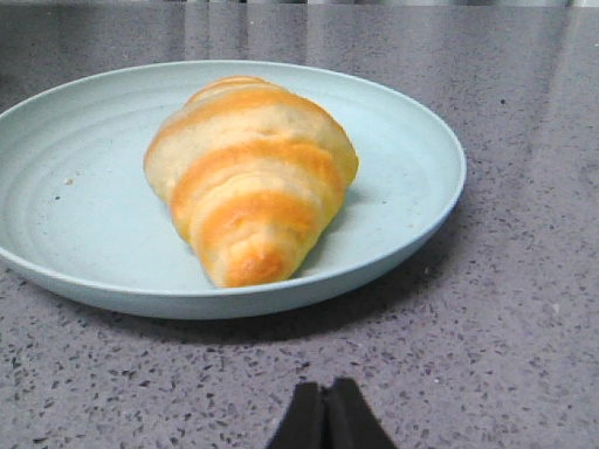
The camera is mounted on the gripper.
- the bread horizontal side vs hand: Left
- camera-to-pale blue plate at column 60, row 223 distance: 23.3 centimeters
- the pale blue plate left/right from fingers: Left by 10.9 centimeters
